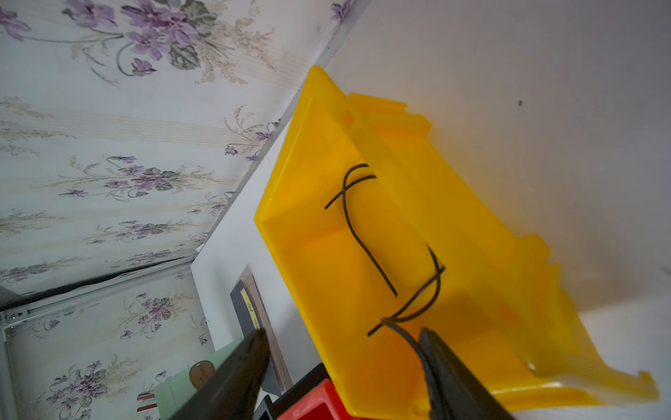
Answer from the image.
Point 558,142 lies at roughly 0.114m from the camera.
From the viewpoint of this photo, point 562,77 is 0.110m away.
Point 576,252 is at a depth of 0.115m.
Between point 152,316 and point 498,183, the one lying at greater depth is point 152,316.
Of point 603,240 and point 437,282, the camera is farther from point 437,282.
Taking depth into account, point 562,77 and point 498,183 are 0.052m apart.
A string stretched from point 152,316 to point 558,142 would measure 0.937m.
